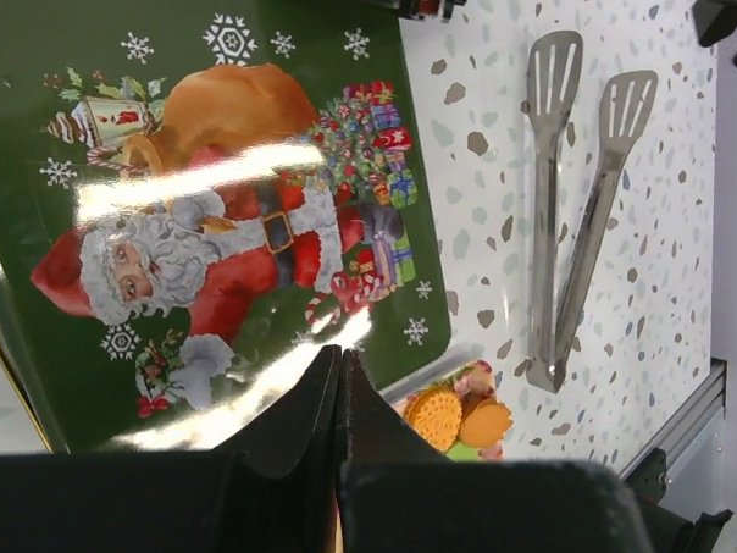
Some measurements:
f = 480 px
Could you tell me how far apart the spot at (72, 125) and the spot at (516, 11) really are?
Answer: Around 0.31 m
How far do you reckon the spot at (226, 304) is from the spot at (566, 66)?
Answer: Around 0.28 m
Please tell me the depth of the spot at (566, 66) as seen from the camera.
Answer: Around 0.32 m
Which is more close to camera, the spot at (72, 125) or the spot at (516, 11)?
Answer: The spot at (72, 125)
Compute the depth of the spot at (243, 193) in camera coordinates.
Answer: Around 0.17 m
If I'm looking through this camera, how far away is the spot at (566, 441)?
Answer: Around 0.46 m
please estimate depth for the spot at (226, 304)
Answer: Around 0.17 m
